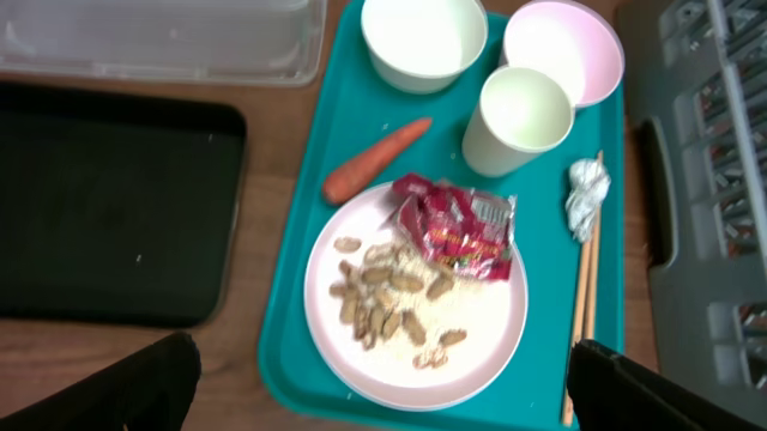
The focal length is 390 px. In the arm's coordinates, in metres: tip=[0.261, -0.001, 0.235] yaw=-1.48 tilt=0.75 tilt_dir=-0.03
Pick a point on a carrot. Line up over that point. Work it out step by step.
Carrot: at (350, 178)
Where the gripper would land: (350, 338)
Error right in the picture ≈ -0.004 m
Error up in the picture ≈ 0.130 m
Picture right, in the arm's axes = (cos(yaw), sin(yaw)) = (cos(-1.48), sin(-1.48)) = (0.091, -0.996)
Picture up, in the arm's axes = (-sin(yaw), cos(yaw)) = (0.996, 0.091)
Move = error right · picture right + error up · picture up = -0.004 · (0.091, -0.996) + 0.130 · (0.996, 0.091) = (0.129, 0.016) m
Goal = tip + move = (0.261, -0.001) + (0.129, 0.016) = (0.390, 0.015) m
Distance to move = √(0.129² + 0.016²) = 0.130 m
Lined up already (within 0.02 m)? 0.130 ≥ 0.02, so no
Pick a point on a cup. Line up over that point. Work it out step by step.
Cup: at (520, 125)
Where the gripper would land: (350, 338)
Error right in the picture ≈ 0.147 m
Error up in the picture ≈ 0.186 m
Picture right, in the arm's axes = (cos(yaw), sin(yaw)) = (cos(-1.48), sin(-1.48)) = (0.091, -0.996)
Picture up, in the arm's axes = (-sin(yaw), cos(yaw)) = (0.996, 0.091)
Move = error right · picture right + error up · picture up = 0.147 · (0.091, -0.996) + 0.186 · (0.996, 0.091) = (0.199, -0.129) m
Goal = tip + move = (0.261, -0.001) + (0.199, -0.129) = (0.460, -0.130) m
Distance to move = √(0.199² + (-0.129)²) = 0.237 m
Lined up already (within 0.02 m)? 0.237 ≥ 0.02, so no
